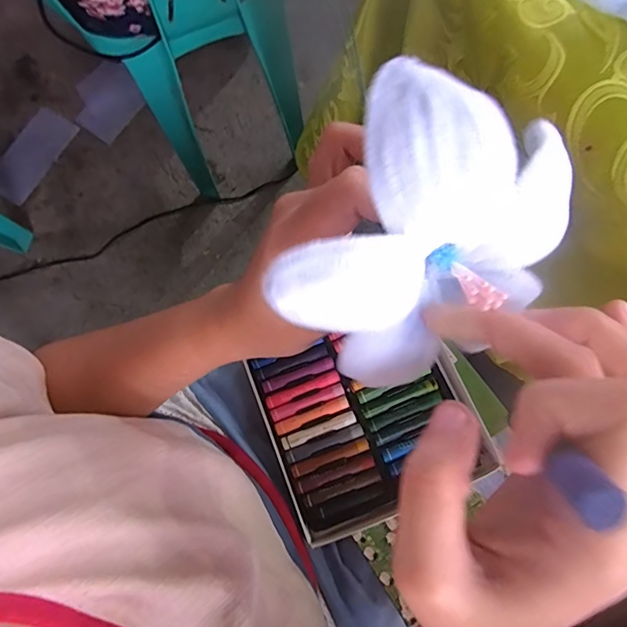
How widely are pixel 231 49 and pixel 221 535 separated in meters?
1.188

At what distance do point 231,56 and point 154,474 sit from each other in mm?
1175

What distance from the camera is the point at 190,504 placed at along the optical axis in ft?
0.817

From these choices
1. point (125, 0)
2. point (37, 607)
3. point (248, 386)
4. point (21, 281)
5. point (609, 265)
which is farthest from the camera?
point (21, 281)

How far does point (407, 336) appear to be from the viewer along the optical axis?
15.9 cm

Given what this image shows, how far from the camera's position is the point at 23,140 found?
1068 mm

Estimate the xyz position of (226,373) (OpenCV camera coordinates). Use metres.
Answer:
(-0.081, 0.056, 0.416)

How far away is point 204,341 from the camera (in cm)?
24.1

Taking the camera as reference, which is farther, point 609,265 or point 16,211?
point 16,211

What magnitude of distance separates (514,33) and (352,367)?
209mm

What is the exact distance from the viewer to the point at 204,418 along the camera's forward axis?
40.5 centimetres

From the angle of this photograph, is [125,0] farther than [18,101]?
No

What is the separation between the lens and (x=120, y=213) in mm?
1044

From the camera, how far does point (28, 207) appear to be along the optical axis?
3.465 ft

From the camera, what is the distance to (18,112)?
109.4 cm

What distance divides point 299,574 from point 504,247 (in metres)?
0.281

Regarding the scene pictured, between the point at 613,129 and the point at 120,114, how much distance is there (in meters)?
1.127

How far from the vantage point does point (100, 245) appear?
1021mm

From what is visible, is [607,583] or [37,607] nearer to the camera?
[607,583]

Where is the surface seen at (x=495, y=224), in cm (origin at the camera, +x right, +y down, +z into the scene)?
(5.7, -2.8, 14.1)

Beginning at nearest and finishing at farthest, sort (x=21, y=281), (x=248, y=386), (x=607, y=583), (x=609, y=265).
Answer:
1. (x=607, y=583)
2. (x=609, y=265)
3. (x=248, y=386)
4. (x=21, y=281)

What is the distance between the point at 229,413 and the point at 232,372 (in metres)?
0.037

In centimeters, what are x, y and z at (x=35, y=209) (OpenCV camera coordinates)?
(-65.9, -24.6, 105.8)
